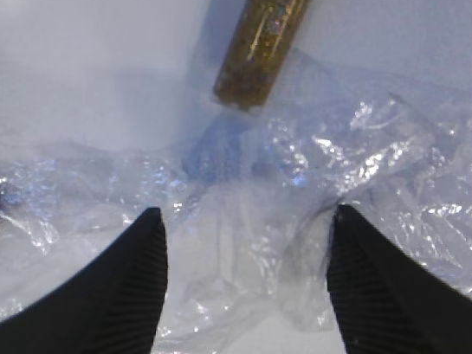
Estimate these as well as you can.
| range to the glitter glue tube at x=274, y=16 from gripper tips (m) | 0.06 |
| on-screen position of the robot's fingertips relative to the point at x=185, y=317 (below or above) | above |
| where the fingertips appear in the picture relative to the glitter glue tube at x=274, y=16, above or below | below |
